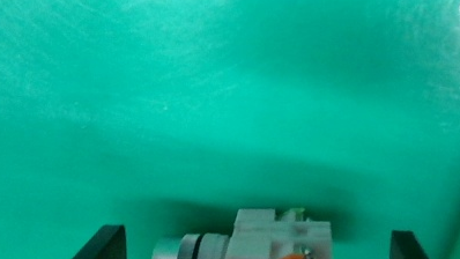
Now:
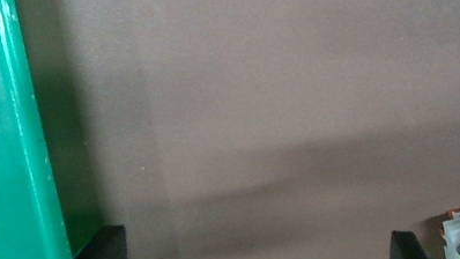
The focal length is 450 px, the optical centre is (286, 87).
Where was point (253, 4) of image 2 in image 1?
out of view
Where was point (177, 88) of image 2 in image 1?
out of view
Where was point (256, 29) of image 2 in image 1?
out of view
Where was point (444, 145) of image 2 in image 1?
out of view
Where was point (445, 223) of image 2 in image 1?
out of view
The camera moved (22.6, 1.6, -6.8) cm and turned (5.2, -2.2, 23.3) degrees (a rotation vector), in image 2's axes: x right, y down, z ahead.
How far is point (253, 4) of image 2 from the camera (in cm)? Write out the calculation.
Match in image 1: out of view, so can't triangulate
Depth ≈ 22.3 cm
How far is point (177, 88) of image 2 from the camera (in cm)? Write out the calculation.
Match in image 1: out of view, so can't triangulate
Depth ≈ 22.9 cm
